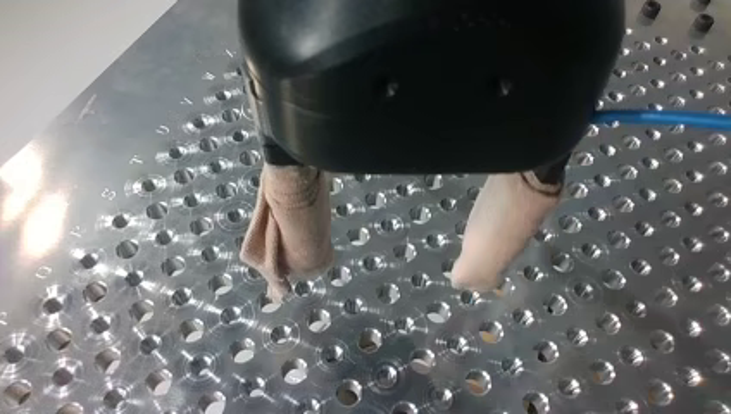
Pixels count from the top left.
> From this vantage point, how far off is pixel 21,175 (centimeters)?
around 22.4 centimeters
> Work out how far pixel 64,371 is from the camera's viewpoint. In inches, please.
around 7.0 inches
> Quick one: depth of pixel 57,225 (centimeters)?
around 21.1 centimeters
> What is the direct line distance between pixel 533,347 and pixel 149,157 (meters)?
around 0.179 meters
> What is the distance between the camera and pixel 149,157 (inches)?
around 9.2 inches
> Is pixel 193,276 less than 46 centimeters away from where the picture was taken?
yes
